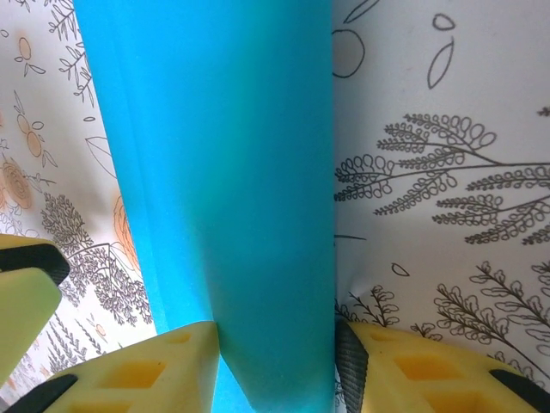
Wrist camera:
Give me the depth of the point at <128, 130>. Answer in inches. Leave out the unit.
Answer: 4
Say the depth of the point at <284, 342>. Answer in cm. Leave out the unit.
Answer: 9
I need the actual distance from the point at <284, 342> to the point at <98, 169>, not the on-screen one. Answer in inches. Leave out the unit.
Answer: 4
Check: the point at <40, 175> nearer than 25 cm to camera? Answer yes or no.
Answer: Yes
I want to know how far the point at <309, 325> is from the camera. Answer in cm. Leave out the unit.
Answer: 9
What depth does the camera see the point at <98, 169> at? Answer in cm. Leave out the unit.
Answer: 13
